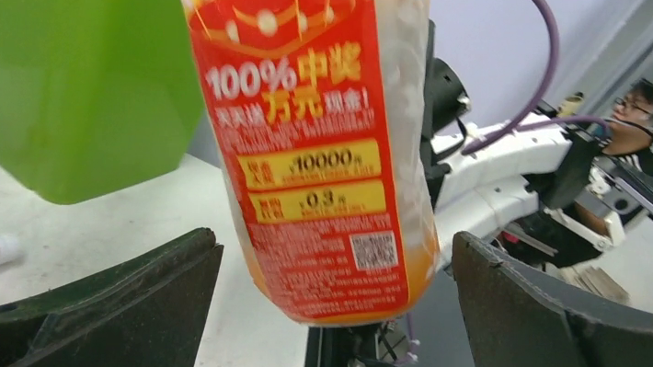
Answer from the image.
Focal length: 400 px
Input: A helper must lay a rope straight from the camera to one object. Which requires the longest rope, the white cap located at x=5, y=242 or the large orange bottle located at x=309, y=32?
Output: the white cap
Input: Turn the picture upside down. Is the large orange bottle located at x=309, y=32 now to the left or right of the white cap located at x=5, y=242?
Output: left
Input: Would a gripper starting at the left edge of the image have less or more risk of hitting the white cap located at x=5, y=242 than one at the right edge?
Output: more
Input: In a depth map from this camera where larger values mean farther, would the white cap located at x=5, y=242 have a larger value than the large orange bottle located at x=309, y=32?
Output: yes
